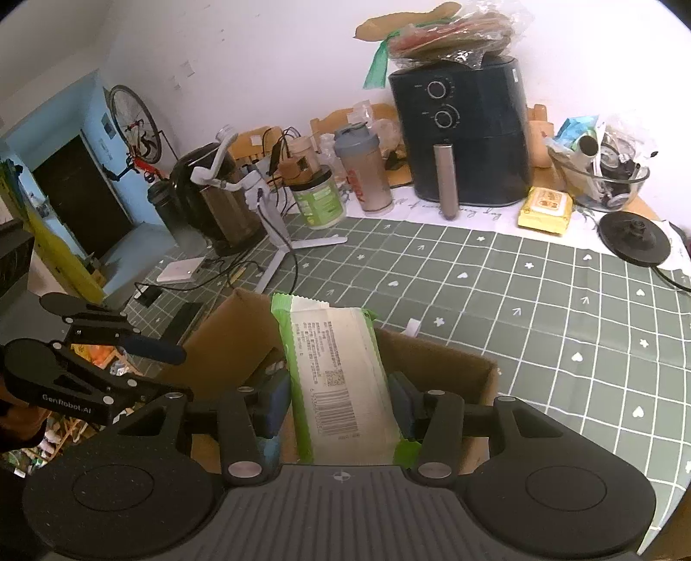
Operator: At what distance from the camera does the green-and-white wipes pack at pixel column 341, row 367 appear, in centimeters?
Robot: 13.6 centimeters.
Operator: What's the z-distance of the point at column 420, row 286 from the camera, in centimeters?
Robot: 48.4 centimeters.
Operator: Depth to the point at column 166, row 240, please. In centimeters, please.
Robot: 323.5 centimeters.
Operator: Range to the point at column 569, row 347, in centimeters?
Robot: 32.2 centimeters.
Operator: Between the point at column 531, row 268 and the point at column 70, row 373, which is at greater depth?
Robot: The point at column 531, row 268.
